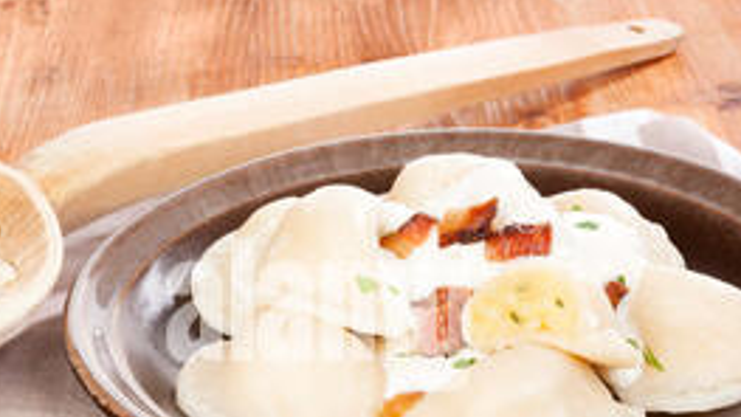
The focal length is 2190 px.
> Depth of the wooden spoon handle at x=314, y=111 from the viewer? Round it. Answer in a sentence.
I'd estimate 69 cm.
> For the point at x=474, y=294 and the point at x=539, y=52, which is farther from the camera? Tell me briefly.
Probably the point at x=539, y=52.
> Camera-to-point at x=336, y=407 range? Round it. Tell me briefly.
Looks like 53 cm.
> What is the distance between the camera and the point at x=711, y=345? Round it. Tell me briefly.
Roughly 54 cm from the viewpoint.
